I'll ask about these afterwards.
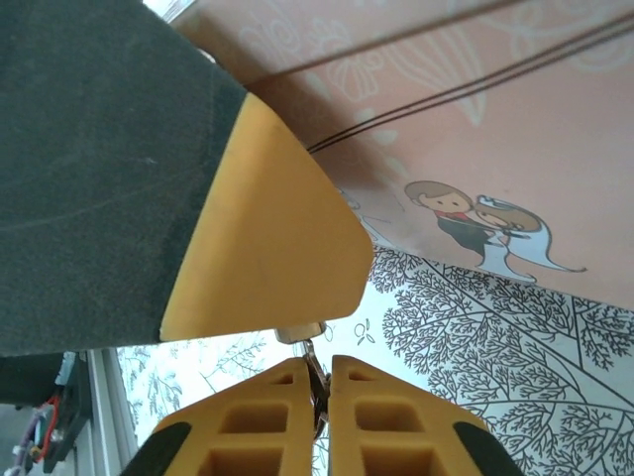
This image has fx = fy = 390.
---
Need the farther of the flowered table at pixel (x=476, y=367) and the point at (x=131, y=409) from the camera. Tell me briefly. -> The point at (x=131, y=409) is the more distant one.
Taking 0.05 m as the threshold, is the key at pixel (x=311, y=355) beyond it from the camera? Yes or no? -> Yes
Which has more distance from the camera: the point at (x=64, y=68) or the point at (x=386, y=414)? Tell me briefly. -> The point at (x=386, y=414) lies farther out.
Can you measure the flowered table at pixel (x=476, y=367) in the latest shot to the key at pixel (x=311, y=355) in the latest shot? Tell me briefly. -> approx 0.065 m
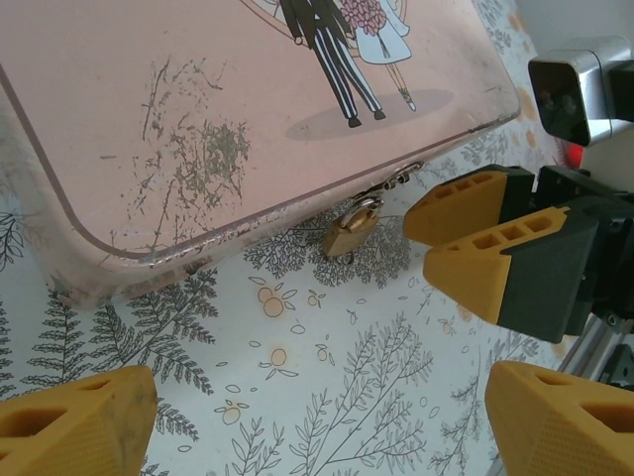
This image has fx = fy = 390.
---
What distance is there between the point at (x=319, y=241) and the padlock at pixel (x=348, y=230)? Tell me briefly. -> Looks like 0.032 m.
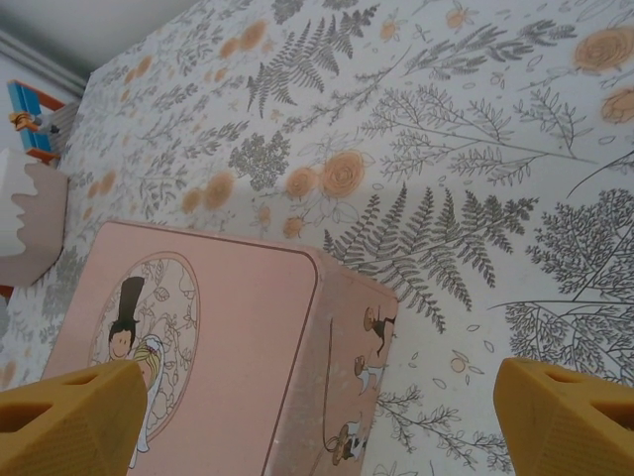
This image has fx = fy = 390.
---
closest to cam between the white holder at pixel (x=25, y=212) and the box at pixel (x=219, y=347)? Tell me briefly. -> Pretty sure it's the box.
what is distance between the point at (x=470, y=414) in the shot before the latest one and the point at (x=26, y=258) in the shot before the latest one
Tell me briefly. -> About 0.269 m.
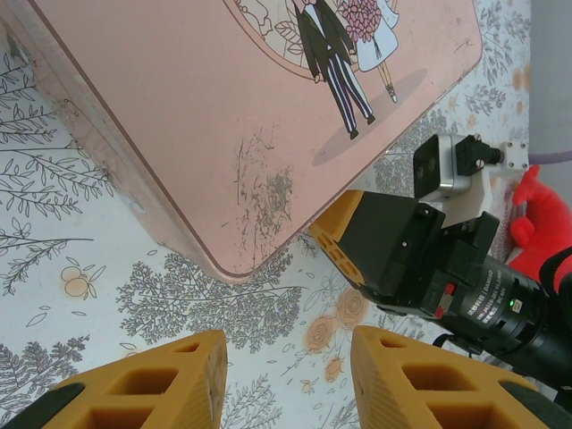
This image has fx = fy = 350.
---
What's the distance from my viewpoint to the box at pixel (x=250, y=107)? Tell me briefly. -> About 0.138 m.
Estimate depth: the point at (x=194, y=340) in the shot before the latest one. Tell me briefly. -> About 0.212 m from the camera.
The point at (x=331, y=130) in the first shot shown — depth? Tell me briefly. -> Somewhere near 0.077 m.
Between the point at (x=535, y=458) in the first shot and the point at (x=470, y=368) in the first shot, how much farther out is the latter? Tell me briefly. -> Roughly 0.021 m.
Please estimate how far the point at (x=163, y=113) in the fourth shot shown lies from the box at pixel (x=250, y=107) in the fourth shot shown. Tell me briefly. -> They're about 0.035 m apart.
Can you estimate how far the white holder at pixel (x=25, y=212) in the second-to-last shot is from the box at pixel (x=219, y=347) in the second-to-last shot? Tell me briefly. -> roughly 0.520 m
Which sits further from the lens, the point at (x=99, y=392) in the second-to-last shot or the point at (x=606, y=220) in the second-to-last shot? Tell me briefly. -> The point at (x=606, y=220) in the second-to-last shot is the more distant one.
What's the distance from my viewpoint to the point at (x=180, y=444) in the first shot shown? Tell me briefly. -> I'd say 0.058 m.
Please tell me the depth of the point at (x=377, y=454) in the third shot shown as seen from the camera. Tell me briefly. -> I'd say 0.221 m.
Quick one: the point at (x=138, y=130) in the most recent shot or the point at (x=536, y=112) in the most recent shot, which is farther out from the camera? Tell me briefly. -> The point at (x=536, y=112) in the most recent shot, by depth.
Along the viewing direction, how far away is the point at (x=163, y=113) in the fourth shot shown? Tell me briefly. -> Its depth is about 0.118 m.
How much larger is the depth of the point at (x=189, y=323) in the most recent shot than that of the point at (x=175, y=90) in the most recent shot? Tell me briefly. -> 0.099 m behind.
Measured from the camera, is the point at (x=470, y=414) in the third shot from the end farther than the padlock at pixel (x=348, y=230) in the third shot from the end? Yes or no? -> Yes
